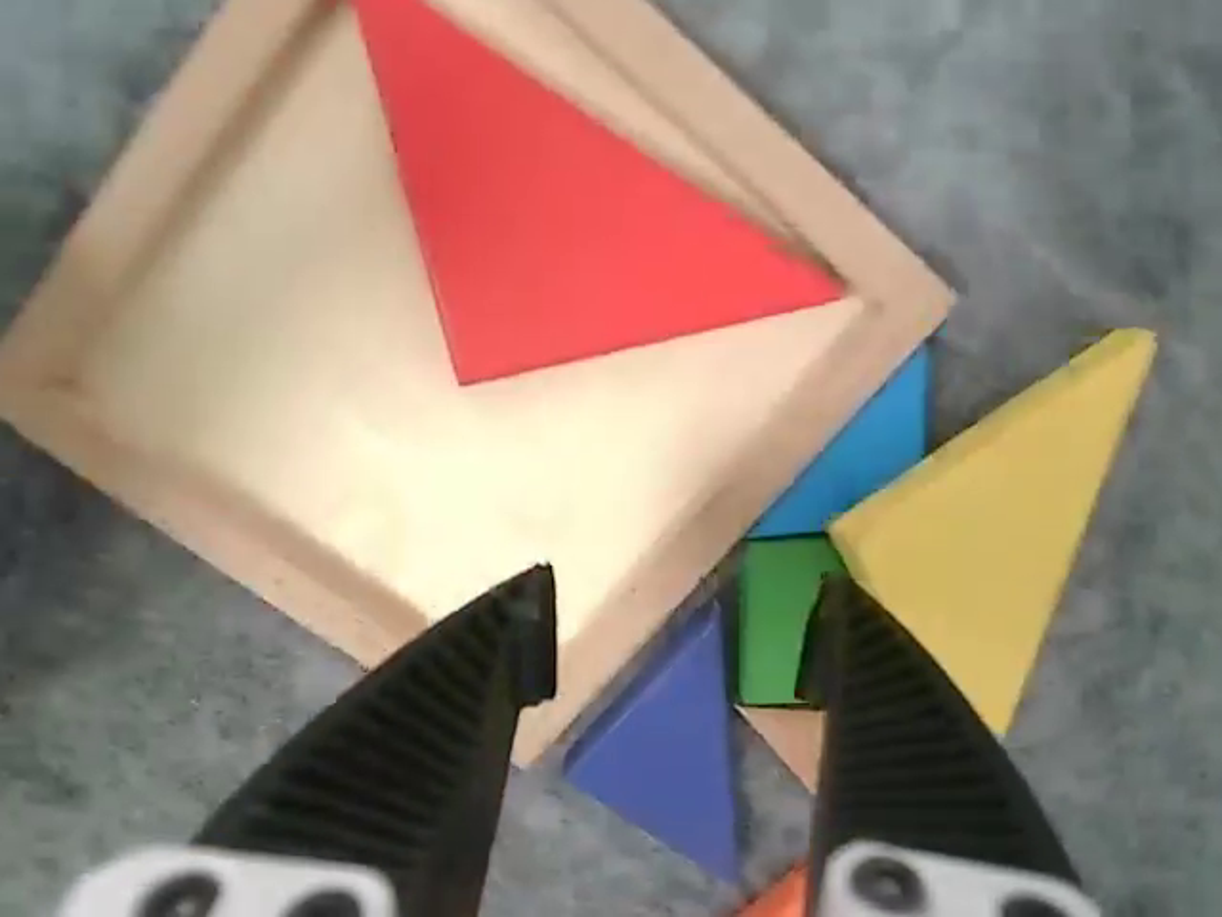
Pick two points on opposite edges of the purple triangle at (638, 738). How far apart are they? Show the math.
Real span ~ 3.3 cm
Opposite edges: (574, 741), (734, 736)
Span in pixels = sqrt((734 - 574)**2 + (741 - 736)**2) = 160 px
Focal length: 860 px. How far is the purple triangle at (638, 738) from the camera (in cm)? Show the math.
Depth = focal length * real span / span in pixels = 860 * 3.3 / 160 = 17.7 cm
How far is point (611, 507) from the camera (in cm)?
16.4
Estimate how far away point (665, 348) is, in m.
0.155
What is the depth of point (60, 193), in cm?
14.6
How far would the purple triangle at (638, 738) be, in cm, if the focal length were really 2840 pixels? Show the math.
Depth = focal length * real span / span in pixels = 2840 * 3.3 / 160 = 58.6 cm
